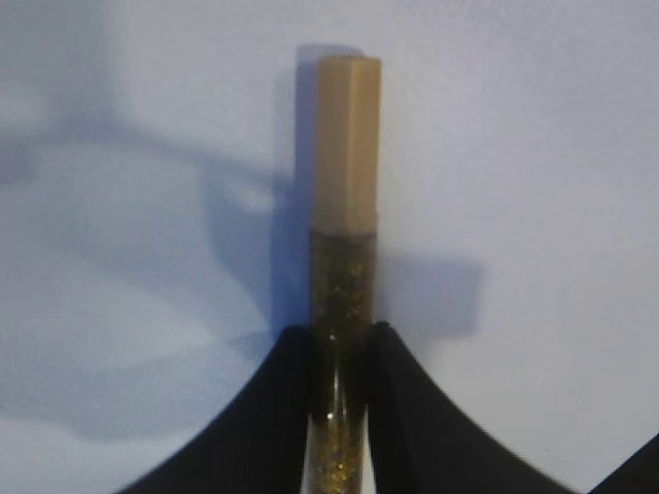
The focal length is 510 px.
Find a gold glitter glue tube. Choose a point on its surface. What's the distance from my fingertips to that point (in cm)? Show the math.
Where the fingertips would meet: pixel (339, 363), depth ≈ 12.0 cm
Gold glitter glue tube: pixel (344, 228), depth ≈ 10.1 cm
Ahead = object depth - fingertip depth = 10.1 - 12.0 = -1.9 cm
Right of the fingertips ≈ 0.1 cm
Down from the fingertips ≈ -3.2 cm
Total distance = √(ahead² + right² + down²) = √((-1.9)² + 0.1² + (-3.2)²) = 3.7 cm
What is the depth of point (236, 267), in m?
0.111
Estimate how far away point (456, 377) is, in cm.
13.3
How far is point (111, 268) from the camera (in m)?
0.108
